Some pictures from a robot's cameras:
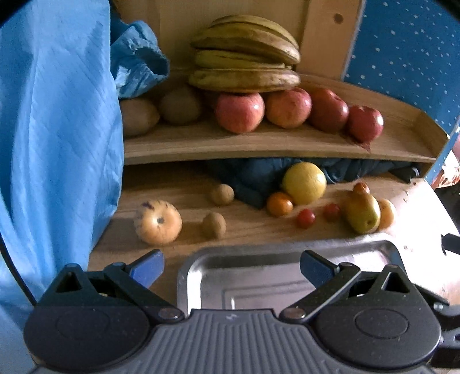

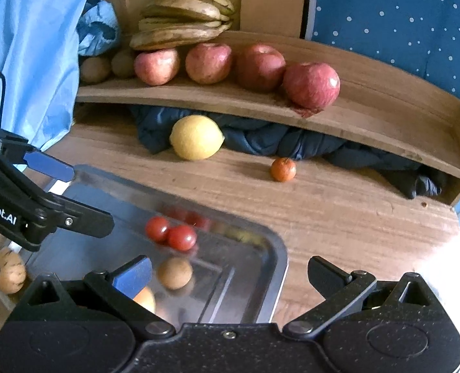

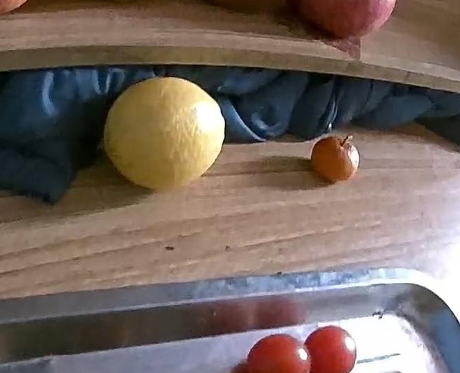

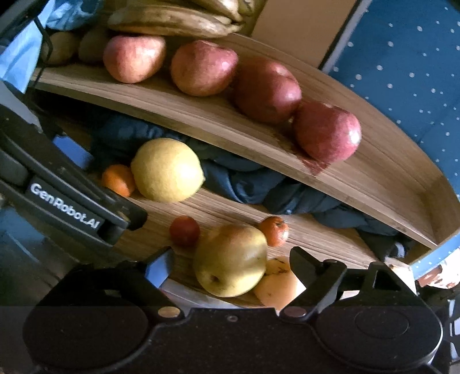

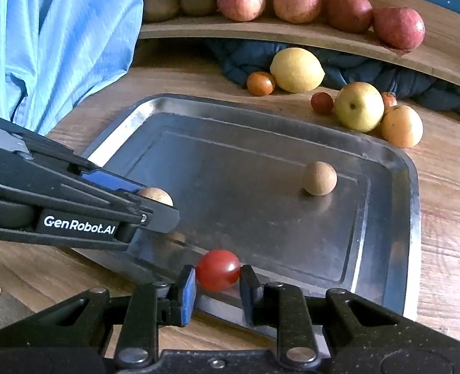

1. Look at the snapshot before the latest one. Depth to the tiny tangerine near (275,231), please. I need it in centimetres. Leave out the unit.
19.4
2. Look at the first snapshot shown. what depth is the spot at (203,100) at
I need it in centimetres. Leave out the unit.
25.4
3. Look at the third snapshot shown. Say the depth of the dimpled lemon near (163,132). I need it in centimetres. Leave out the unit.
23.9
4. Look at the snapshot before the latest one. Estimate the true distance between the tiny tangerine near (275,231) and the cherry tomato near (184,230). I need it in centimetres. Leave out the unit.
8.1
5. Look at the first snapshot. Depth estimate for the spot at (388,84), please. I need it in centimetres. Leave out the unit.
30.0
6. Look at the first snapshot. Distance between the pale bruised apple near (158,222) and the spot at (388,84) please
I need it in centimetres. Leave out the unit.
48.3
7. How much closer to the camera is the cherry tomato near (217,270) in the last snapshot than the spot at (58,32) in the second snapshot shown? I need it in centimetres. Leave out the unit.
11.6
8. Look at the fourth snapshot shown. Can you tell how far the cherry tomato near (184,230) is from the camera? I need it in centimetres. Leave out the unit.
16.8
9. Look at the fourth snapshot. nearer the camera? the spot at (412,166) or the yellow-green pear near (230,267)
yellow-green pear near (230,267)
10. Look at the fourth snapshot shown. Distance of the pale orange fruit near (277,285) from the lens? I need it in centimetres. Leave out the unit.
15.0
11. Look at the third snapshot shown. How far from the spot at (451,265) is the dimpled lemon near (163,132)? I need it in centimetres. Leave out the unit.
19.8
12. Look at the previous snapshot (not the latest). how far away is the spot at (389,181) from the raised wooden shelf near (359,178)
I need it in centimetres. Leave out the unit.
8.7
